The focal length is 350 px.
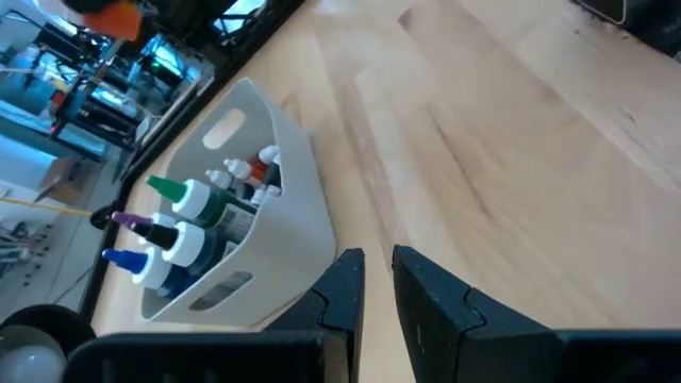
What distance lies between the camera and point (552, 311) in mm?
155

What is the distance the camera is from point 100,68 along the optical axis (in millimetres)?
3708

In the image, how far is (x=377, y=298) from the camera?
0.219 metres

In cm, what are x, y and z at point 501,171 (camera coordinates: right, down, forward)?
(9.3, -1.4, 20.1)

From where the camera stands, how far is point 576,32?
0.208 meters

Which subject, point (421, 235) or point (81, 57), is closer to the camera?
point (421, 235)

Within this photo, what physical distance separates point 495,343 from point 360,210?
0.216 metres

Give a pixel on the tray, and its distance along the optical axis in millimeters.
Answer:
(279, 230), 213 millimeters

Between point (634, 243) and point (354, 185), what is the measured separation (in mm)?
178

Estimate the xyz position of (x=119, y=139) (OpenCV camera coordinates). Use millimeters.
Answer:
(-2566, -635, 3924)

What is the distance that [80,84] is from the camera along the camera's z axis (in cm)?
362.1

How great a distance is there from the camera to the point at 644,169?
155 mm

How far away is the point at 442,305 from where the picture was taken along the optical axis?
0.066 meters

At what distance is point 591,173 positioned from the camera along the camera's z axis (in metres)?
0.169

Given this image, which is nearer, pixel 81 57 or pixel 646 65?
pixel 646 65

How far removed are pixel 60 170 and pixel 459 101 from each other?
17.289 ft

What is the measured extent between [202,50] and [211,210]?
17.75 inches

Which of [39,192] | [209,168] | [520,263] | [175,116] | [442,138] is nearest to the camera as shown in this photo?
[520,263]
